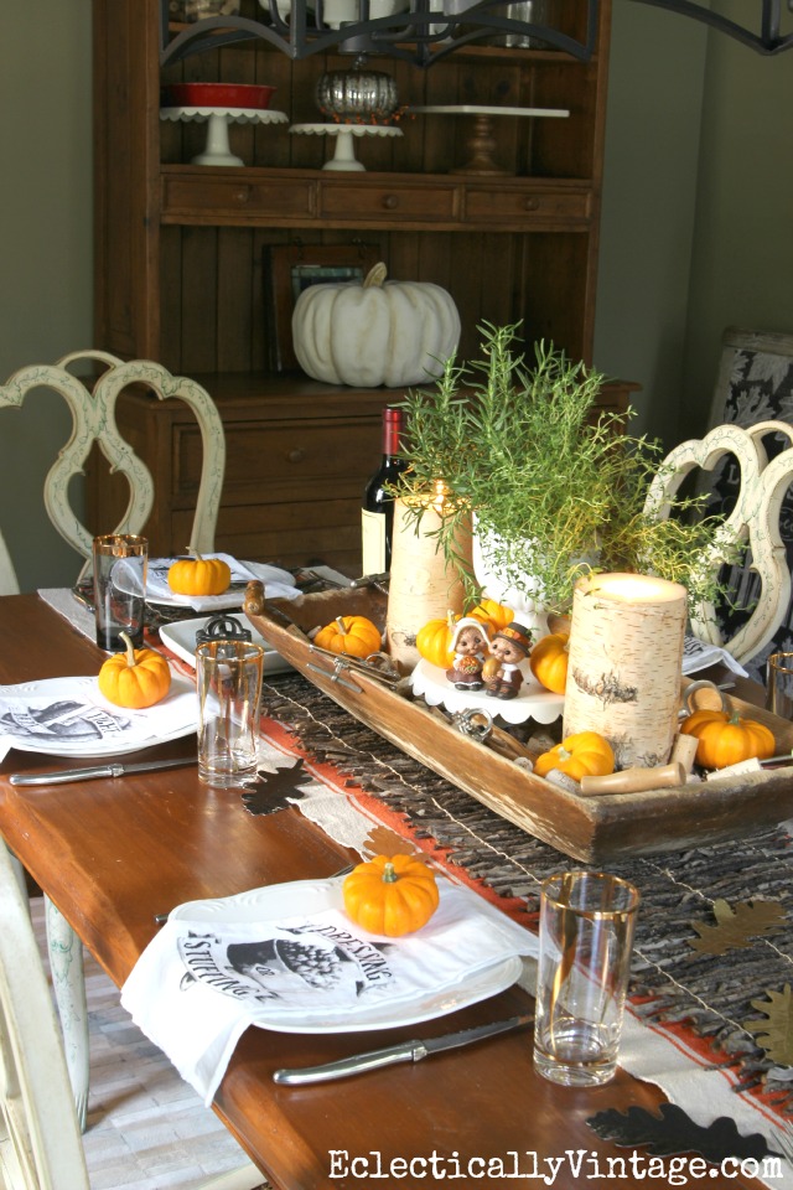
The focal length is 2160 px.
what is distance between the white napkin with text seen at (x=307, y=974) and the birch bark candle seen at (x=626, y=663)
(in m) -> I'd say 0.43 m.
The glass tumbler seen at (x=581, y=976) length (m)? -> Maybe 0.15 m.
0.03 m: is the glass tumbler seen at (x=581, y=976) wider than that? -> yes
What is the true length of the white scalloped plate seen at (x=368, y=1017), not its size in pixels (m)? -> Around 0.25 m, longest side.
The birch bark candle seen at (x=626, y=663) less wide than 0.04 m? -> no
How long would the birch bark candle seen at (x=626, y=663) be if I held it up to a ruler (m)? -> I'd guess 0.17 m.
